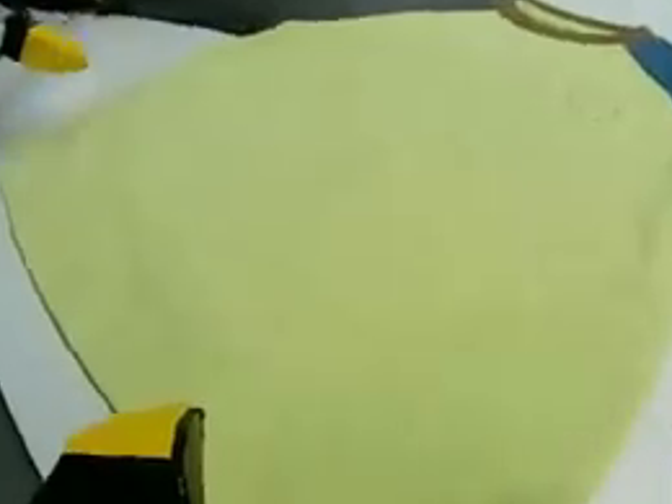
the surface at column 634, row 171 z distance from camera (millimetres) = 248
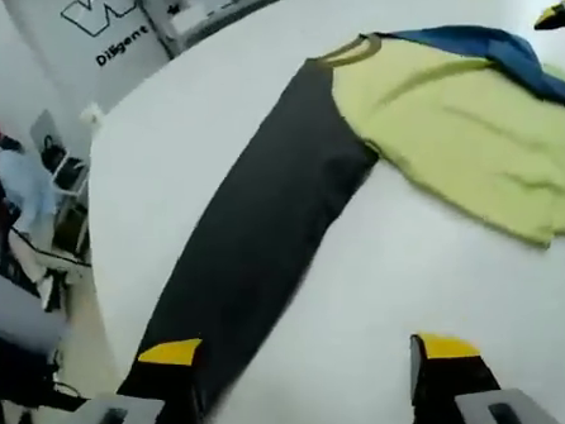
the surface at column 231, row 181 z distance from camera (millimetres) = 264
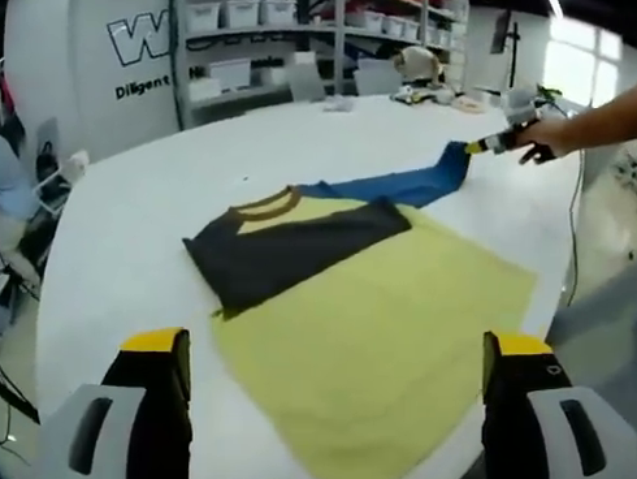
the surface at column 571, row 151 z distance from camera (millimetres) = 305
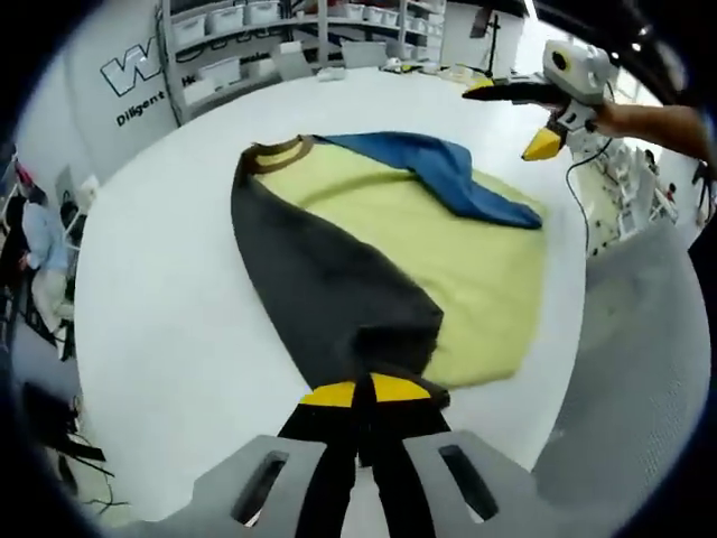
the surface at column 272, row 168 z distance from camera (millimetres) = 308
